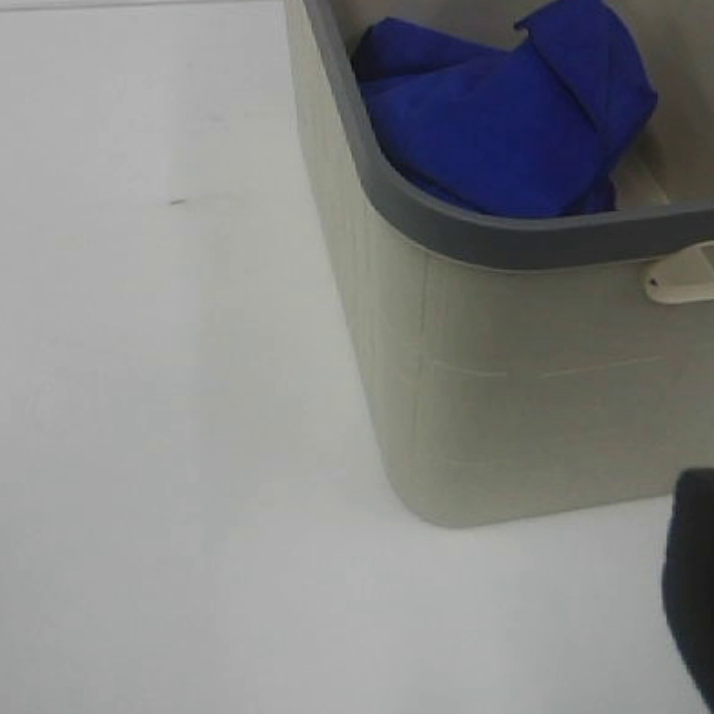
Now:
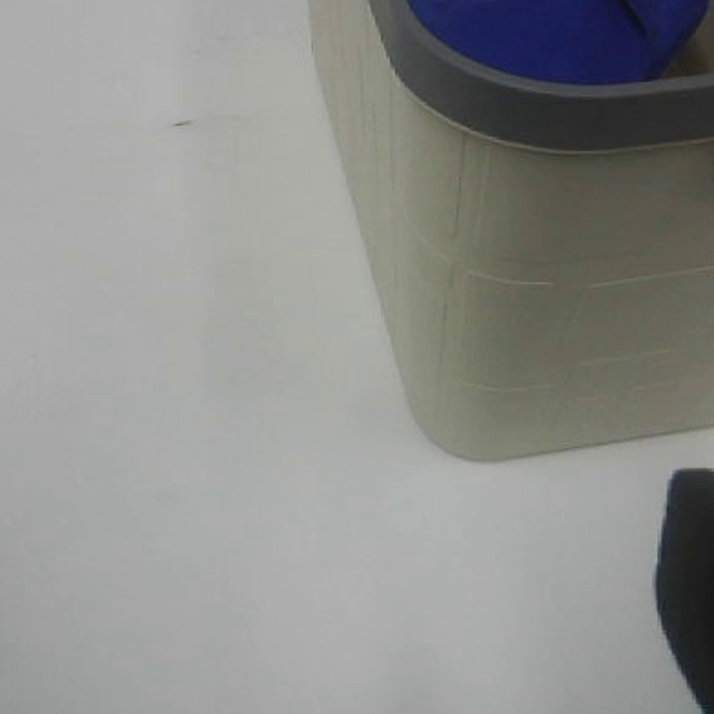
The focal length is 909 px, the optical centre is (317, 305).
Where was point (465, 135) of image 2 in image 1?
[426, 254]
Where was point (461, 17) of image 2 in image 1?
[433, 114]
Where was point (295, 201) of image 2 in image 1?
[282, 276]
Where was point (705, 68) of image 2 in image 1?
[660, 151]
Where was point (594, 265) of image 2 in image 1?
[543, 359]
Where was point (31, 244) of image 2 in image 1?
[37, 318]
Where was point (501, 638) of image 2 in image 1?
[469, 691]
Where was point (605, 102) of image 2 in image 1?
[541, 234]
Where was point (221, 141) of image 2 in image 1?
[213, 218]
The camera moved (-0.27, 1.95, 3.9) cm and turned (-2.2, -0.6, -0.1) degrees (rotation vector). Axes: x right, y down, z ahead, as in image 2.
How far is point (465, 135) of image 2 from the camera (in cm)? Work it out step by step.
In image 1: (426, 254)
Lens distortion: small
Corrected for the turn = (426, 254) rotated by (2.2, 0.6, 0.1) degrees = (436, 219)
Shift in y = 219 - 135 = 84 px
Pixels from centre = 219 - 305 = -86 px
Depth = (focal length * move down - pixels from centre * move ahead) / shift = (909 * 1.95 - (-86) * 3.9) / 84 = (1772.55 - (-335.4)) / 84 = 2107.95 / 84 = 25.1 cm
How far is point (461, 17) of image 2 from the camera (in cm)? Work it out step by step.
In image 1: (433, 114)
Lens distortion: small
Corrected for the turn = (433, 114) rotated by (2.2, 0.6, 0.1) degrees = (444, 77)
Shift in y = 77 - 17 = 60 px
Pixels from centre = 77 - 305 = -228 px
Depth = (focal length * move down - pixels from centre * move ahead) / shift = (909 * 1.95 - (-228) * 3.9) / 60 = (1772.55 - (-889.2)) / 60 = 2661.75 / 60 = 44.4 cm
